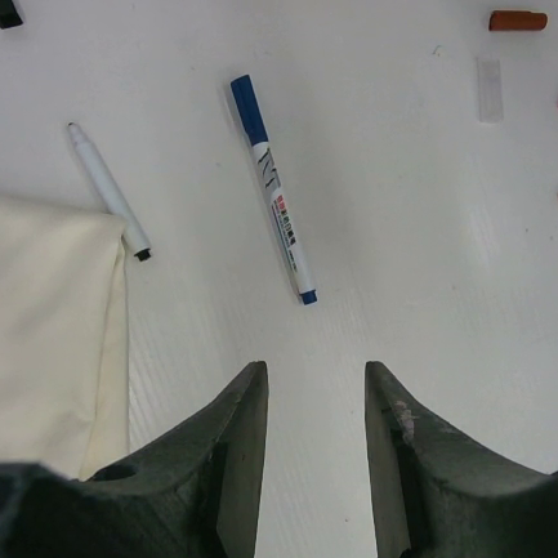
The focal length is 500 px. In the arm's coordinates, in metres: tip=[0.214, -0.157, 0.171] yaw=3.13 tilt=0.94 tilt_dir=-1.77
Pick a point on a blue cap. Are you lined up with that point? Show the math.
Blue cap: pixel (241, 86)
Where the gripper would land if it went straight down: (253, 347)
Gap right in the image ≈ -0.009 m
Gap up in the image ≈ 0.152 m
Image right, in the arm's axes = (cos(yaw), sin(yaw)) = (cos(3.13), sin(3.13)) = (-1.000, 0.012)
Image up, in the arm's axes = (-sin(yaw), cos(yaw)) = (-0.012, -1.000)
Move = gap right * image right + gap up * image up = -0.009 * (-1.000, 0.012) + 0.152 * (-0.012, -1.000) = (0.007, -0.152) m
Target = tip + move = (0.214, -0.157) + (0.007, -0.152) = (0.221, -0.309) m
Distance to move = sqrt(0.007^2 + (-0.152)^2) = 0.152 m
Lined up (within 0.02 m)? 0.152 >= 0.02, so no
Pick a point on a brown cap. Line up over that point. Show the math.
Brown cap: pixel (504, 19)
Where the gripper would land if it went straight down: (253, 347)
Gap right in the image ≈ 0.167 m
Gap up in the image ≈ 0.219 m
Image right, in the arm's axes = (cos(yaw), sin(yaw)) = (cos(3.13), sin(3.13)) = (-1.000, 0.012)
Image up, in the arm's axes = (-sin(yaw), cos(yaw)) = (-0.012, -1.000)
Move = gap right * image right + gap up * image up = 0.167 * (-1.000, 0.012) + 0.219 * (-0.012, -1.000) = (-0.170, -0.217) m
Target = tip + move = (0.214, -0.157) + (-0.170, -0.217) = (0.044, -0.374) m
Distance to move = sqrt((-0.170)^2 + (-0.217)^2) = 0.276 m
Lined up to begin with (within 0.02 m)? 0.276 >= 0.02, so no
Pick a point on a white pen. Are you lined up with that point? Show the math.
White pen: pixel (101, 177)
Where the gripper would land if it went straight down: (253, 347)
Gap right in the image ≈ -0.085 m
Gap up in the image ≈ 0.096 m
Image right, in the arm's axes = (cos(yaw), sin(yaw)) = (cos(3.13), sin(3.13)) = (-1.000, 0.012)
Image up, in the arm's axes = (-sin(yaw), cos(yaw)) = (-0.012, -1.000)
Move = gap right * image right + gap up * image up = -0.085 * (-1.000, 0.012) + 0.096 * (-0.012, -1.000) = (0.084, -0.097) m
Target = tip + move = (0.214, -0.157) + (0.084, -0.097) = (0.298, -0.254) m
Distance to move = sqrt(0.084^2 + (-0.097)^2) = 0.128 m
Lined up (within 0.02 m)? 0.128 >= 0.02, so no
